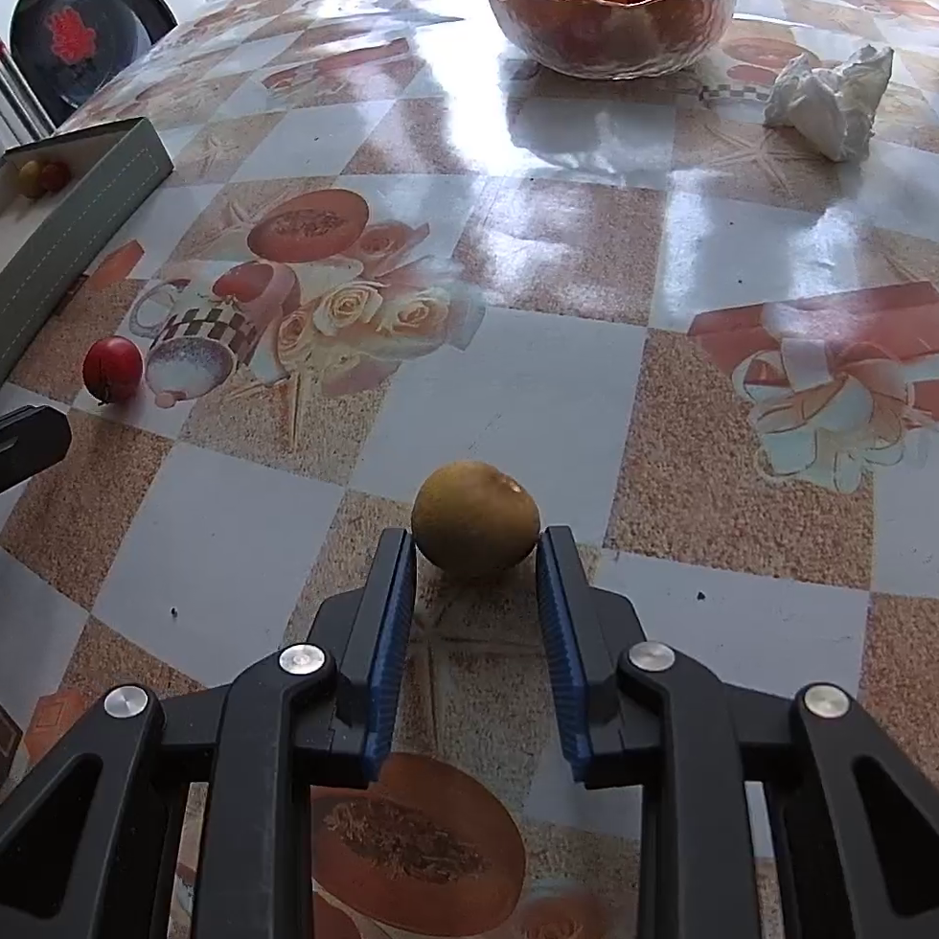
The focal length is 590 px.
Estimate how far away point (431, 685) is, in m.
0.12
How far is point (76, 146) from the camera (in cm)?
28.4
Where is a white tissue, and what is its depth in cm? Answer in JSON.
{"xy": [830, 102], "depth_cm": 15.8}
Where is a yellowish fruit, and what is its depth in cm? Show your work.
Pixel: (473, 516)
Opposite edges: (421, 487), (526, 555)
Size in the image = sqrt((526 - 421)^2 + (555 - 487)^2) = 125 px
True size: about 2.6 cm
Depth = focal length * true size / size in the image = 590 * 2.6 / 125 = 12.3 cm
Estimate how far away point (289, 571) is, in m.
0.14
